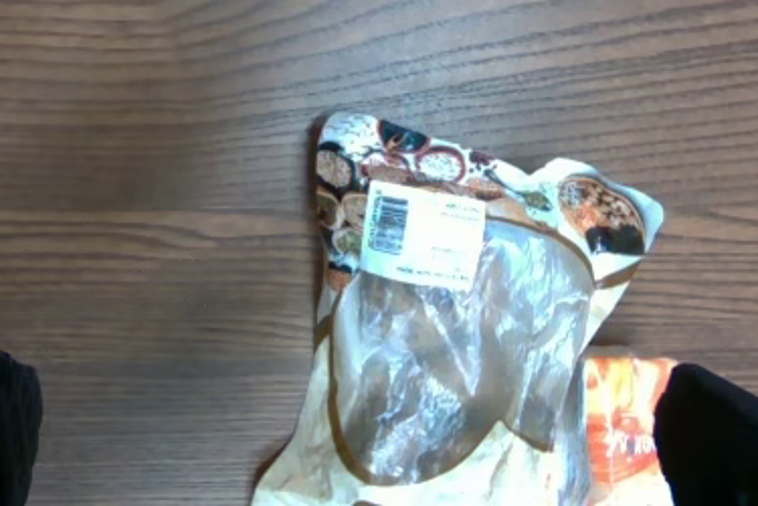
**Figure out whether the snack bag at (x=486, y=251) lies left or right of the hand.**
right

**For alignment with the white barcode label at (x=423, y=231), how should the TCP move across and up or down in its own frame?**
right by 3.4 cm, down by 7.4 cm

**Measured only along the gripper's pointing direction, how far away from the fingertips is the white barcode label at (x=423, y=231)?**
roughly 16.0 cm

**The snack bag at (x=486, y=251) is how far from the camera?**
roughly 27.1 cm

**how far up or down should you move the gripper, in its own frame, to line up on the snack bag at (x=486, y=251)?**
down by 8.1 cm

